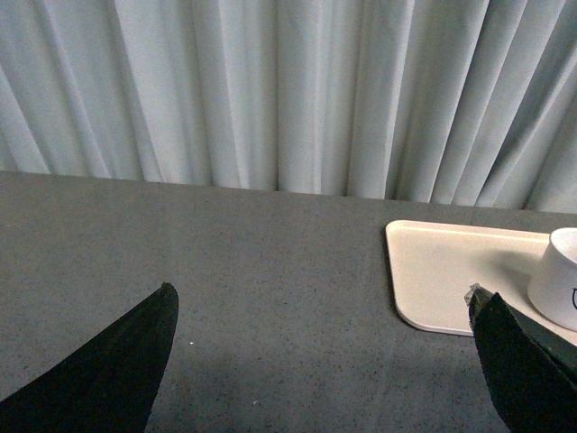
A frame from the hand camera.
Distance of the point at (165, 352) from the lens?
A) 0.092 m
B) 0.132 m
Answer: A)
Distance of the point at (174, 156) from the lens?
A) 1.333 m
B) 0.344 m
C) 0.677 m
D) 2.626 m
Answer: C)
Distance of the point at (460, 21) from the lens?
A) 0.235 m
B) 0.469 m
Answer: B)
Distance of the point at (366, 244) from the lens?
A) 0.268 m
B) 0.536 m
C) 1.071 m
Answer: B)
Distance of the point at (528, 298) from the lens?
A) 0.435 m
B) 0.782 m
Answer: A)
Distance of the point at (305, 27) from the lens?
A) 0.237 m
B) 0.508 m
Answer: B)
